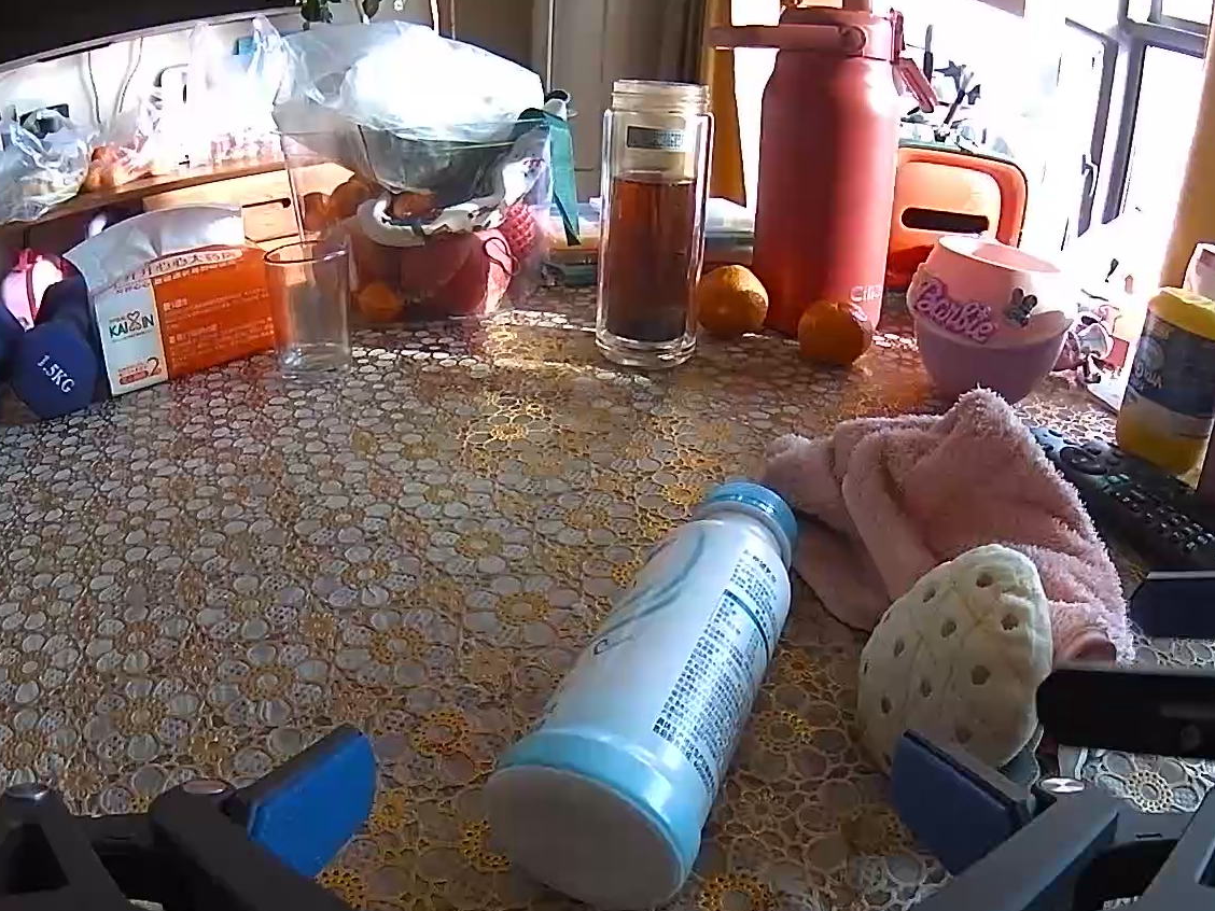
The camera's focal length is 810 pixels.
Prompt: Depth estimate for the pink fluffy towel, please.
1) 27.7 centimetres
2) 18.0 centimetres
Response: 1)

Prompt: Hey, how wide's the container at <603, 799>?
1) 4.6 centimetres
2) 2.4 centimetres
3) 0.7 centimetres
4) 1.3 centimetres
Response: 1)

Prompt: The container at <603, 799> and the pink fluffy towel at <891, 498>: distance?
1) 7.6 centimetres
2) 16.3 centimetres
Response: 2)

